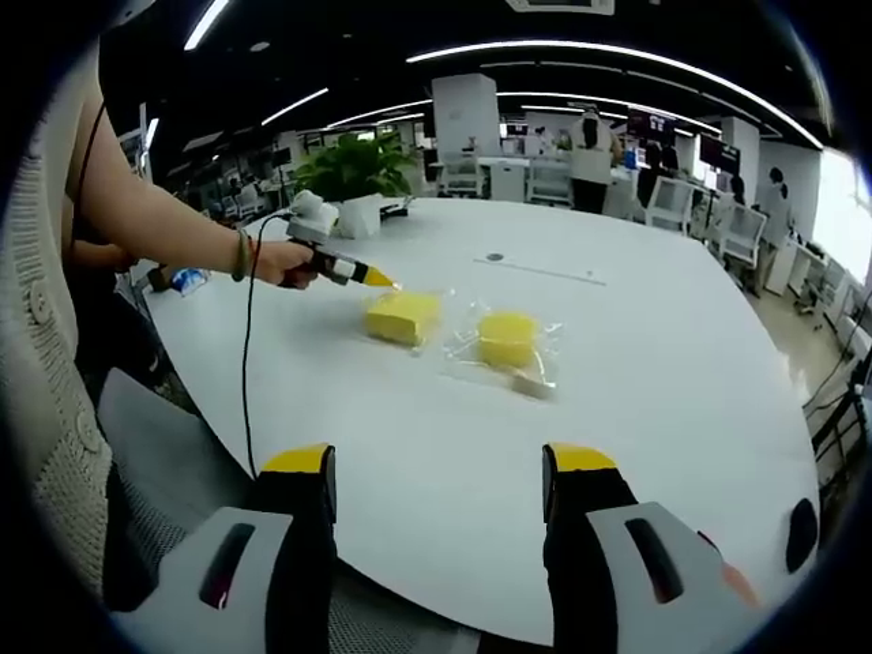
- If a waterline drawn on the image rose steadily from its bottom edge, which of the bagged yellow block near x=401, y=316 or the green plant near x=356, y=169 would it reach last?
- the green plant
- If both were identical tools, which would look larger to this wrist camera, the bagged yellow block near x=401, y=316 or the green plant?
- the bagged yellow block
